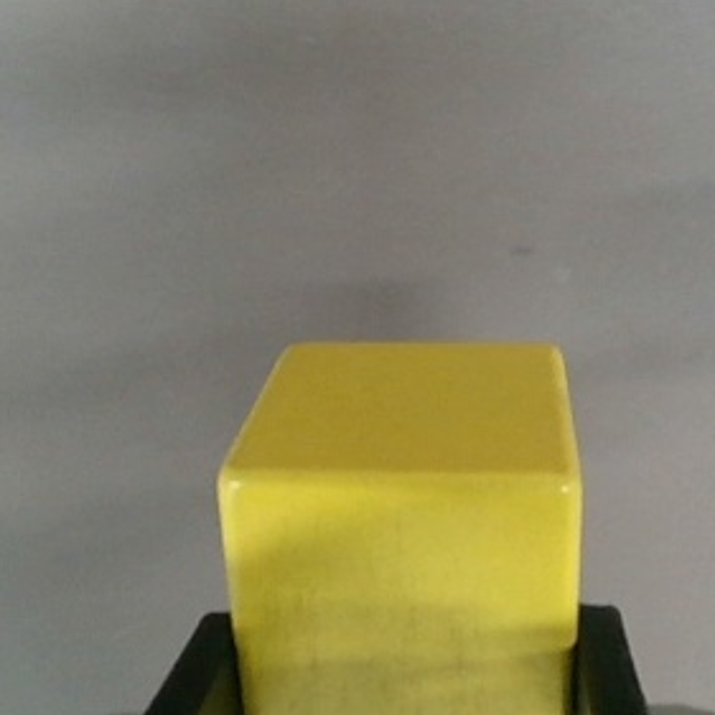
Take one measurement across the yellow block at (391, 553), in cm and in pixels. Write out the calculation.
Real span ≈ 4.8 cm
Endpoints: (225, 553), (578, 553)
Span in pixels = 578 - 225 = 353 px
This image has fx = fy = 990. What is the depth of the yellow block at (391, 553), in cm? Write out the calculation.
Depth = focal length · real span / span in pixels = 990 · 4.8 / 353 = 13.5 cm
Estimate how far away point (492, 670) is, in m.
0.135
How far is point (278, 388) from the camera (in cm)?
15.4
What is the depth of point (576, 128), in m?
0.246
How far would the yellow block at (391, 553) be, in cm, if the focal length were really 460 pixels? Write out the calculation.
Depth = focal length · real span / span in pixels = 460 · 4.8 / 353 = 6.3 cm
